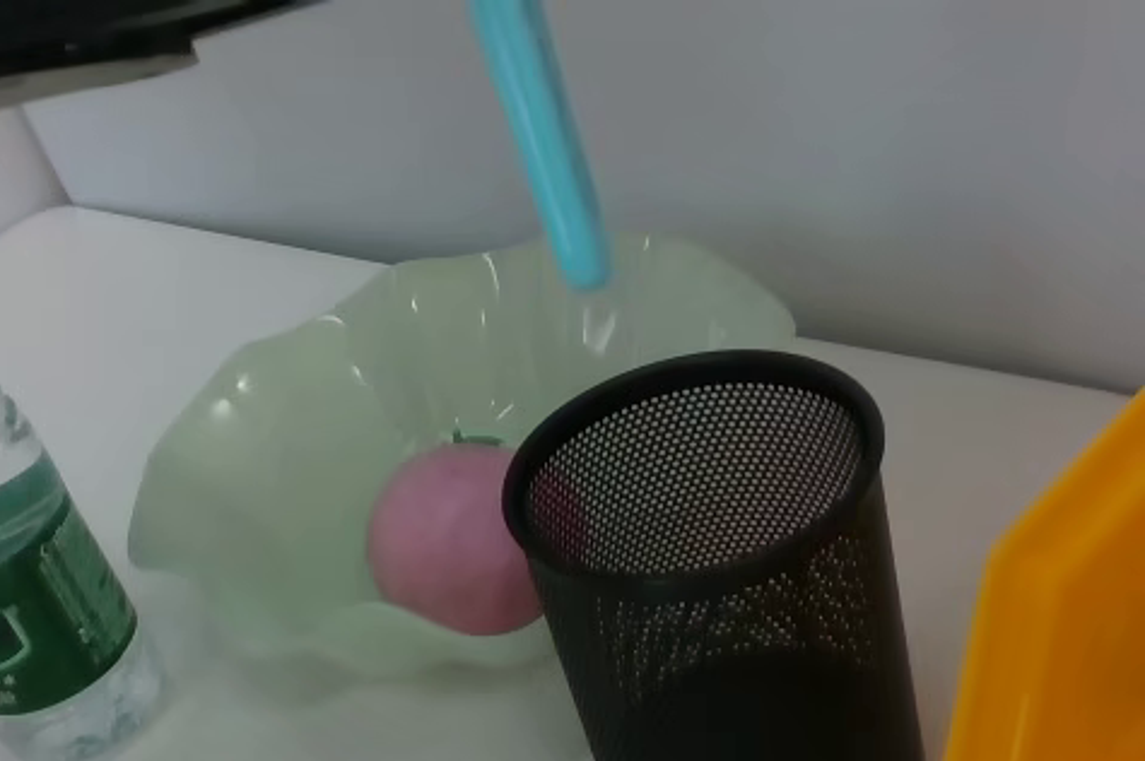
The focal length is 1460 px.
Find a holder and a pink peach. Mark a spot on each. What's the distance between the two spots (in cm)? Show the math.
Holder: at (726, 627), depth ≈ 30.1 cm
Pink peach: at (451, 543), depth ≈ 41.7 cm
Offset across the image ≈ 5.6 cm
Depth offset = 41.7 − 30.1 = 11.6 cm
Straight-line distance = √(offset across the image² + depth offset²) = √(5.6² + 11.6²) = 12.9 cm
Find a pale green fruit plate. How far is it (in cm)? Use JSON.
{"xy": [230, 458], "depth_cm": 51.5}
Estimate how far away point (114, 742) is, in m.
0.47
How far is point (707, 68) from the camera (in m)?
0.51
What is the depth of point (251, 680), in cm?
48.0
